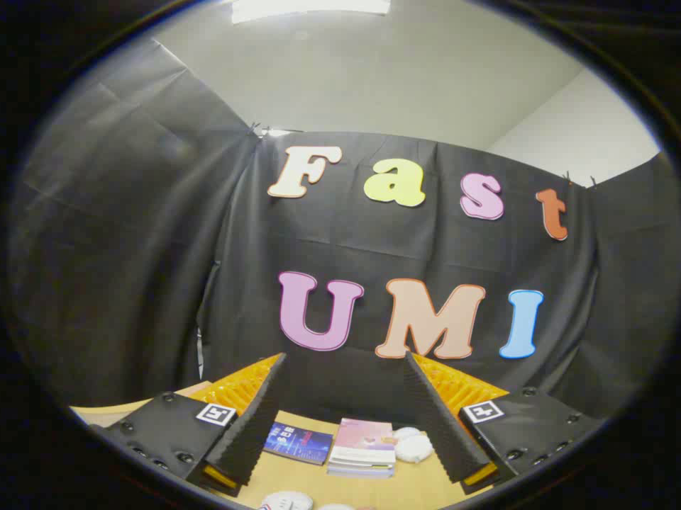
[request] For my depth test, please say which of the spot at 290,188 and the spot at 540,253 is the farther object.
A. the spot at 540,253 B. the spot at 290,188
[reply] B.
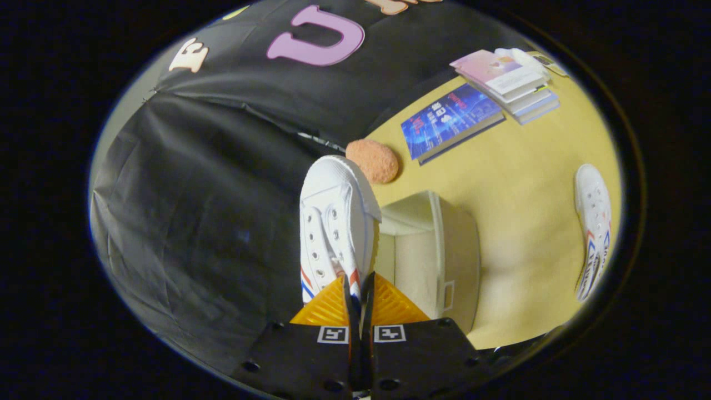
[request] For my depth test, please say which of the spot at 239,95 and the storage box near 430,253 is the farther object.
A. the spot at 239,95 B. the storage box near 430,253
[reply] A.
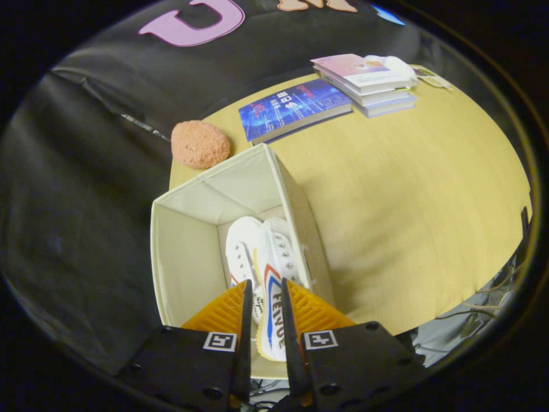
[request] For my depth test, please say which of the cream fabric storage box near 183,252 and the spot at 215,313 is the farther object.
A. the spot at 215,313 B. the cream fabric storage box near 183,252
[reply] B.
